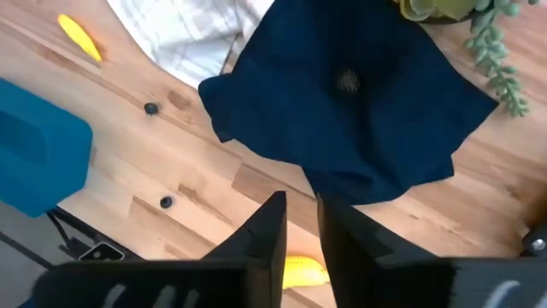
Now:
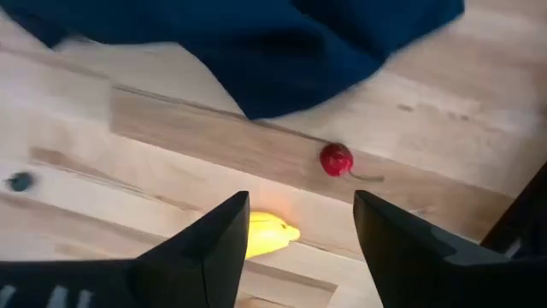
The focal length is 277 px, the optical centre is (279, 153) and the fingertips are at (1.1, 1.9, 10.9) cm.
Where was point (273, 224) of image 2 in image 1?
[315, 267]
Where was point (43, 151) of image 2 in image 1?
[186, 188]
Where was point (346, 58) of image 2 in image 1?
[384, 187]
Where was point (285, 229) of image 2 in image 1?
[322, 273]
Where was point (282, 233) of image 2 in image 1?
[321, 275]
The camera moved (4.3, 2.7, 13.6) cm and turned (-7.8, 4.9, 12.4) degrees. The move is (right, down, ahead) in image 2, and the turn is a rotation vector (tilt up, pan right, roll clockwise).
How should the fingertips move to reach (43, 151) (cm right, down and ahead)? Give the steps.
Match in image 1: (186, 188)
Lens distortion: small
Corrected for the turn = (186, 188) rotated by (7.8, -4.9, -12.4) degrees = (166, 173)
Shift in x = 166 - 43 = 123 px
Pixels from centre = 166 - 279 = -113 px
Depth = (focal length × move right - pixels from centre × move ahead) / shift = (277 × 4.3 - (-113) × 13.6) / 123 = (1191.1 - (-1536.8)) / 123 = 2727.9 / 123 = 22.2 cm
Right of the camera ≈ -19.2 cm
Down from the camera ≈ -0.2 cm
Offset = (right, down, depth) - fingertips = (-19.2, -0.2, 22.2) - (1.1, 1.9, 10.9) = (-20.3, -2.1, 11.3) cm
Between the fingers? no
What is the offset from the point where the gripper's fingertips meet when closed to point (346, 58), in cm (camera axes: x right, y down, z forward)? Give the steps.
Match in image 1: (384, 187)
Lens distortion: small
Corrected for the turn = (384, 187) rotated by (7.8, -4.9, -12.4) degrees = (358, 129)
Shift in y = 129 - 58 = 71 px
Pixels from centre = 129 - 153 = -24 px
Depth = (focal length × move down - pixels from centre × move ahead) / shift = (277 × 2.7 - (-24) × 13.6) / 71 = (747.9 - (-326.4)) / 71 = 1074.3 / 71 = 15.1 cm
Right of the camera = (x - centre x) × depth / focal length = (346 - 279) × 15.1 / 277 = 3.7 cm
Down from the camera = (y - centre y) × depth / focal length = (58 - 153) × 15.1 / 277 = -5.2 cm
Offset = (right, down, depth) - fingertips = (3.7, -5.2, 15.1) - (1.1, 1.9, 10.9) = (2.6, -7.1, 4.2) cm
Between the fingers? no
